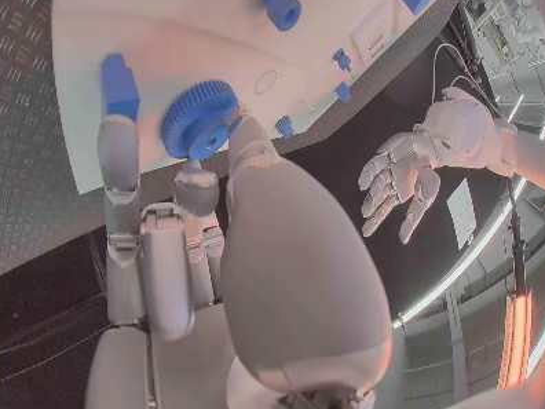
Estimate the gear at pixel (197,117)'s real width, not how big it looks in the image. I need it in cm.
approximately 5.6 cm
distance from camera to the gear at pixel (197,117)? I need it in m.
approximately 0.113 m
